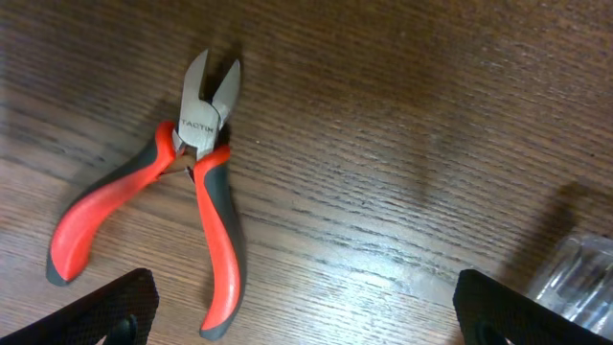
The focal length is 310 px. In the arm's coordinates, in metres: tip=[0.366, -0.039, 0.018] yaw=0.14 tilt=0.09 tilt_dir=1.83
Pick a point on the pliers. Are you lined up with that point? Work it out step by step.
Pliers: at (203, 119)
Going straight down, the gripper lands at: (304, 235)
Gap right in the picture ≈ -0.032 m
Gap up in the picture ≈ 0.047 m
Picture right, in the arm's axes = (cos(yaw), sin(yaw)) = (cos(0.14), sin(0.14)) = (0.990, 0.140)
Picture up, in the arm's axes = (-sin(yaw), cos(yaw)) = (-0.140, 0.990)
Move = gap right · picture right + gap up · picture up = -0.032 · (0.990, 0.140) + 0.047 · (-0.140, 0.990) = (-0.038, 0.042) m
Goal = tip + move = (0.366, -0.039) + (-0.038, 0.042) = (0.328, 0.003) m
Distance to move = √((-0.038)² + 0.042²) = 0.057 m
Lined up (within 0.02 m)? 0.057 ≥ 0.02, so no
